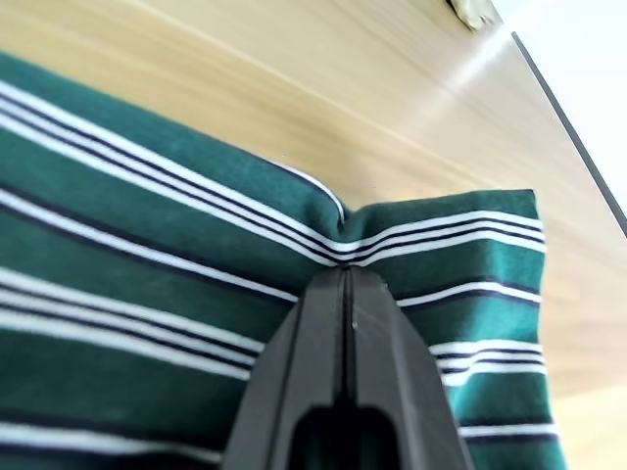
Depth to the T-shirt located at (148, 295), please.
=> about 6.8 centimetres
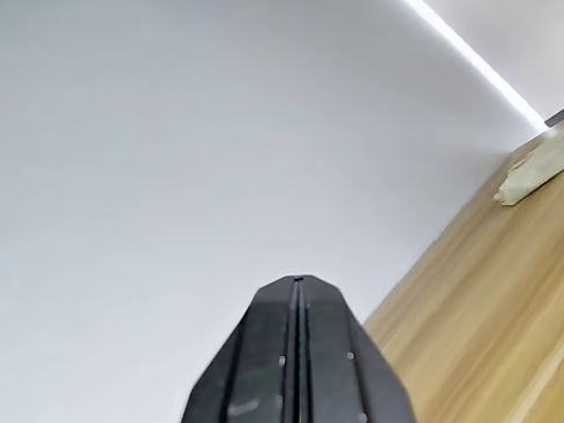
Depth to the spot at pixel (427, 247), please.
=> about 78.2 centimetres
